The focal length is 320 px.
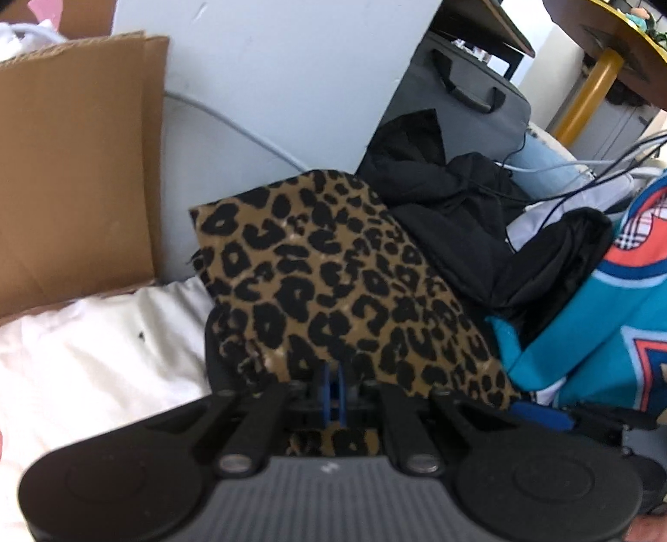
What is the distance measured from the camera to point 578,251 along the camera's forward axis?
242 millimetres

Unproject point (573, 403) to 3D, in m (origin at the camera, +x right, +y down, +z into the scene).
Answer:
(0.225, 0.119, 0.214)

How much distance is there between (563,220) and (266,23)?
29.8 cm

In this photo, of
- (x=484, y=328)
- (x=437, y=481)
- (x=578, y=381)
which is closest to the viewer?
(x=437, y=481)

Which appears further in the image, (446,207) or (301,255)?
(446,207)

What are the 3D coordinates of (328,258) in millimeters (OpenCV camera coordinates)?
(-3, -8, 214)

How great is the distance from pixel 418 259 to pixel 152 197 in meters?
0.213

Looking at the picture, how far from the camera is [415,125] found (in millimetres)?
505

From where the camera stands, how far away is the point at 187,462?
5.3 centimetres

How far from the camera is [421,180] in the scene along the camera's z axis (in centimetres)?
36.2

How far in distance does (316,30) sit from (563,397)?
37.0 cm

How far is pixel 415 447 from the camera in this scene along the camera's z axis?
62 millimetres

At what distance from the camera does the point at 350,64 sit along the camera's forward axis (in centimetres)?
21.2

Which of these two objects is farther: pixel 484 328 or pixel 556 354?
pixel 484 328

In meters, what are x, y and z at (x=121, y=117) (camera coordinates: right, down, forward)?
(-0.112, -0.084, 0.127)

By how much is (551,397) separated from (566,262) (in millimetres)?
135

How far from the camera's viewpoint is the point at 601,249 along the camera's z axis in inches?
8.18

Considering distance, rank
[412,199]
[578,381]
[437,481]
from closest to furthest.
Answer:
[437,481] < [578,381] < [412,199]

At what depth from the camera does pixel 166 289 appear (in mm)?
239

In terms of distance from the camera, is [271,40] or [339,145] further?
[339,145]

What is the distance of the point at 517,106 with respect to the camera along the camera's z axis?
1.662 ft

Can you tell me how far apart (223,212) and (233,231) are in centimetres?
2.0

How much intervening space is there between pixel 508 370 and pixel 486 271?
0.342 feet
